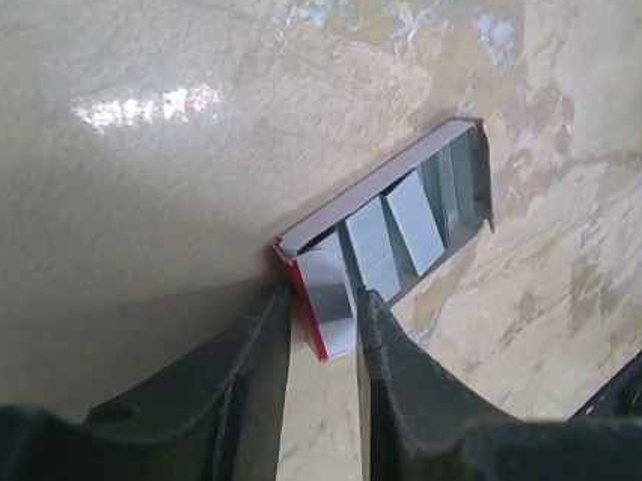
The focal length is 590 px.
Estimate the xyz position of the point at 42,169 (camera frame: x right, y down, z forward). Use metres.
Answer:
(-0.049, -0.013, 0.105)

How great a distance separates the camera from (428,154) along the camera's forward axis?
161 millimetres

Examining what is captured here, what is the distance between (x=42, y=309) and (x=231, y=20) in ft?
0.219

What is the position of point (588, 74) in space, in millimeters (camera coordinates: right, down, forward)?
(102, -63, 213)

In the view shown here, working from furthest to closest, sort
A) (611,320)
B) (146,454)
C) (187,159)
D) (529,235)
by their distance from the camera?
(611,320), (529,235), (187,159), (146,454)

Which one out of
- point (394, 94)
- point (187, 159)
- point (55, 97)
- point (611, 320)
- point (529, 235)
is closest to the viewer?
point (55, 97)

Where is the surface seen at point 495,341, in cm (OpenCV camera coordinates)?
(7.4, 4.2, 24.7)

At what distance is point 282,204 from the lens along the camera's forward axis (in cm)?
14.3

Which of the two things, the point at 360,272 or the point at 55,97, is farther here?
the point at 360,272

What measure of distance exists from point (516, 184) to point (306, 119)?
0.341 feet

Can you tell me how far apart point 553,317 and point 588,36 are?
0.135 meters

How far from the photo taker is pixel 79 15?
98 millimetres

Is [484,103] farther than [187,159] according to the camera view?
Yes

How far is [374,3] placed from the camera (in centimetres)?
13.6

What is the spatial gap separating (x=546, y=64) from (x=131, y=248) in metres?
0.148

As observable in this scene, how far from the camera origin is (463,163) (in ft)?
0.564

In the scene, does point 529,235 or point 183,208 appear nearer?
point 183,208

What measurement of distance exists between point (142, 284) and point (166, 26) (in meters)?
0.053

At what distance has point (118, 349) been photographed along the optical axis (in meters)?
0.129

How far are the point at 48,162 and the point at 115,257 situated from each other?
0.078 feet

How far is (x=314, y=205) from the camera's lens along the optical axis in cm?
15.0

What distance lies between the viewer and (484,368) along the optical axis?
0.250 metres

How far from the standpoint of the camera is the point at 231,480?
8.7cm
